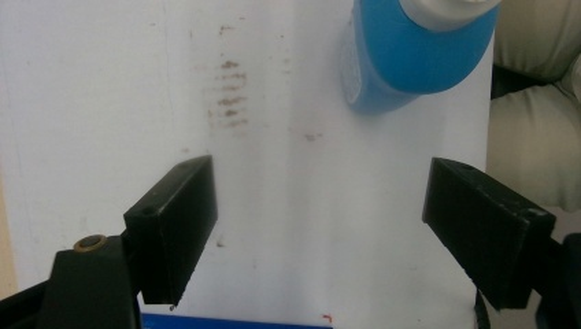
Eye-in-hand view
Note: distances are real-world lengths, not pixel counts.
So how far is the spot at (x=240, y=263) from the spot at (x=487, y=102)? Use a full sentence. A string stretched from the spot at (x=240, y=263) to the spot at (x=487, y=102) would measure 28.4 centimetres.
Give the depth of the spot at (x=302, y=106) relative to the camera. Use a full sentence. The z-distance from the camera to the spot at (x=302, y=106) is 28.2 centimetres.
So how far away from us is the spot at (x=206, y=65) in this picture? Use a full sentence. The picture puts the spot at (x=206, y=65) at a depth of 28.5 centimetres.
